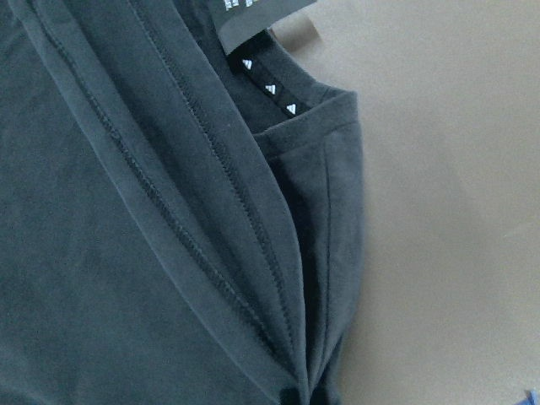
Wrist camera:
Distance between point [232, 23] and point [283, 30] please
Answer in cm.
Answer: About 2.9 centimetres.
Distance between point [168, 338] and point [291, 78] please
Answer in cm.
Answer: About 14.9 centimetres.
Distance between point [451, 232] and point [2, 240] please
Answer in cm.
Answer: About 24.9 centimetres.
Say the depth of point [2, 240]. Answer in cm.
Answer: That's 22.5 centimetres.
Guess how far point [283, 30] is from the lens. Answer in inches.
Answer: Depth: 8.6 inches.
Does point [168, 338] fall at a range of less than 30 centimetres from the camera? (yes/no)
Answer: yes
